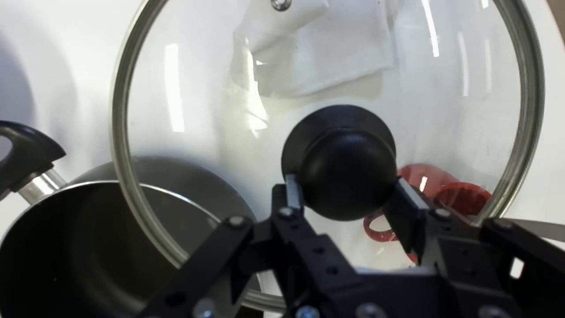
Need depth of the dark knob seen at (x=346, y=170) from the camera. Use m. 0.140 m
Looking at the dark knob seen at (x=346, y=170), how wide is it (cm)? 5.1 cm
